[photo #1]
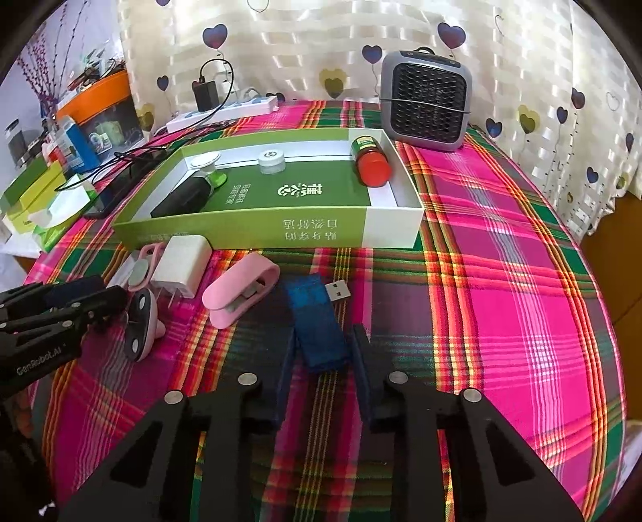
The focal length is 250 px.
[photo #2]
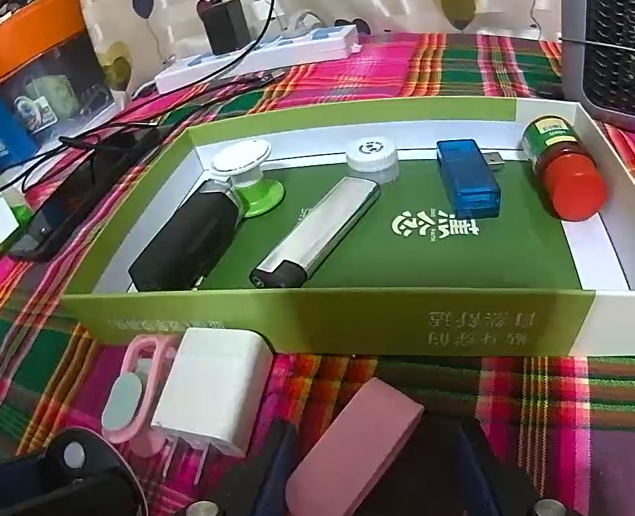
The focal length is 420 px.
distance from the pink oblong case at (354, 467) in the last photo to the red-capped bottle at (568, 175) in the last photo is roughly 0.149 m
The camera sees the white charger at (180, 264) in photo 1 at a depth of 0.142 m.
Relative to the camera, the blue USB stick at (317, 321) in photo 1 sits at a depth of 0.121 m.
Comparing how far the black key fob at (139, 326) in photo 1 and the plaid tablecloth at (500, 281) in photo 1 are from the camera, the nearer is the black key fob.
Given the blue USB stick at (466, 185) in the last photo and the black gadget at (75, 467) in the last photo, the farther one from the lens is the blue USB stick.
